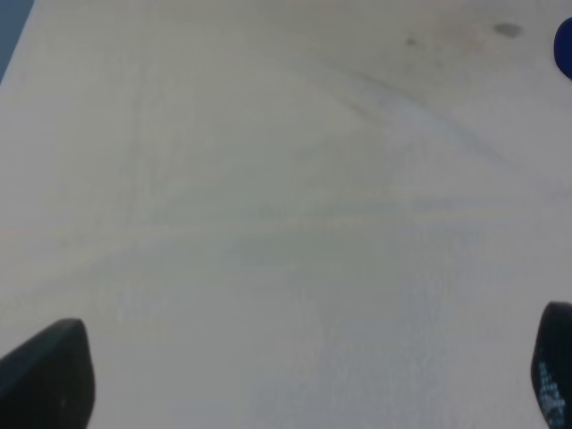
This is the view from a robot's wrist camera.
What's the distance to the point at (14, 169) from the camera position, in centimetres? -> 43.6 centimetres or so.
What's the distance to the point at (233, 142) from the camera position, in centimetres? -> 44.9 centimetres or so.
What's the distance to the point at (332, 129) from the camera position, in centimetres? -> 45.5 centimetres or so.
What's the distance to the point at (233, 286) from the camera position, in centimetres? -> 38.1 centimetres or so.
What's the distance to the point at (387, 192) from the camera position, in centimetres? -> 42.0 centimetres or so.
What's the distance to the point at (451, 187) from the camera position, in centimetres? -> 42.2 centimetres or so.
